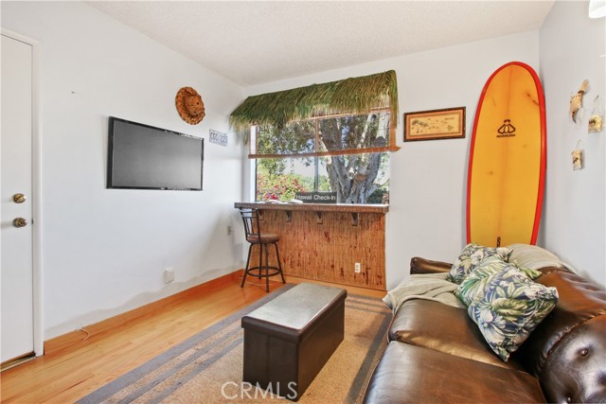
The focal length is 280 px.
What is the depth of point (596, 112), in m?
1.557
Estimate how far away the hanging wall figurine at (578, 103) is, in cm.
179.9
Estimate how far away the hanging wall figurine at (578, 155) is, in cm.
180.9
